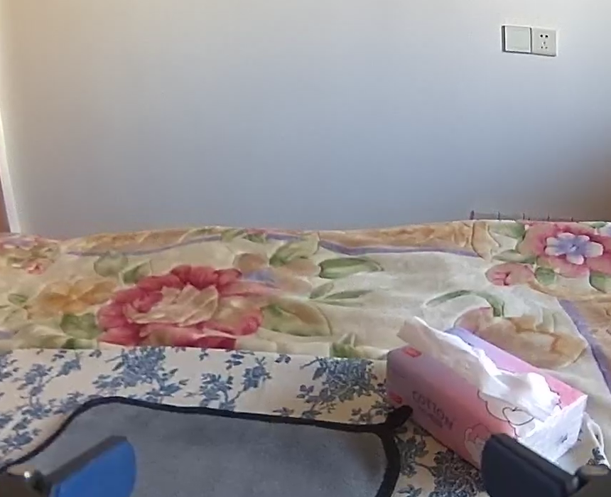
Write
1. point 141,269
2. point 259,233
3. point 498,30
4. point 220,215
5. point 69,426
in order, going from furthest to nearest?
point 220,215 > point 498,30 > point 259,233 > point 141,269 > point 69,426

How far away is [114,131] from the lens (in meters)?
1.790

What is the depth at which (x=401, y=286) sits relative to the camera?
76.6 centimetres

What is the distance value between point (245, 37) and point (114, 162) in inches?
25.92

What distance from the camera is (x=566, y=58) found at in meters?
1.444

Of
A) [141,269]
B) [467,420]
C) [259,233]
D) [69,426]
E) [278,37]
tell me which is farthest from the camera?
[278,37]

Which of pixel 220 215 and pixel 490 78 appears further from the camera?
pixel 220 215

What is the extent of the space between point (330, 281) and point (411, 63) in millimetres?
1016

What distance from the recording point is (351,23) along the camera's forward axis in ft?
5.060

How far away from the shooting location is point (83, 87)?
175.1 cm

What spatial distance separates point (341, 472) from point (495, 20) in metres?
1.506

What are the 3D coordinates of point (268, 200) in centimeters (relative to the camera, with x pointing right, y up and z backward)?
(-12.3, 16.2, -178.0)

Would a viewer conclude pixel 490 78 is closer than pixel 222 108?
Yes

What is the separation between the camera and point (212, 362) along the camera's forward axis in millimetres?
559

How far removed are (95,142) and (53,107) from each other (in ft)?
0.777

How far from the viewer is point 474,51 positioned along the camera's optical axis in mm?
1502

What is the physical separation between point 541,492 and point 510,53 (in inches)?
64.84

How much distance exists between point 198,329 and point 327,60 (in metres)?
1.168

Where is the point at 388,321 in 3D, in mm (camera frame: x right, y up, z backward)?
(106, -92, -666)

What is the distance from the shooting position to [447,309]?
27.02 inches

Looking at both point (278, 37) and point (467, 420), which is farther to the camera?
point (278, 37)

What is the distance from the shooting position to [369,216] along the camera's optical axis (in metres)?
1.733

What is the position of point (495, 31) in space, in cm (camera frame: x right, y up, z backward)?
(57.9, 68.8, -146.5)
